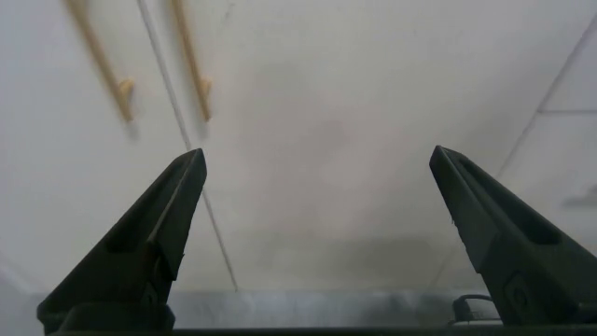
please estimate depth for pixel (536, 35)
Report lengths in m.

0.269 m.

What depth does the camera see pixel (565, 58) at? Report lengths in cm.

28.7 cm.

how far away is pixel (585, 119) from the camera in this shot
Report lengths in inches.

13.4 in.

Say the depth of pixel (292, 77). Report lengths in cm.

28.7 cm.

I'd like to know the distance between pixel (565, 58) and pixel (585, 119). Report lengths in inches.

4.1 in.

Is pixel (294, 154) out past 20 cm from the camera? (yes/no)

Yes.

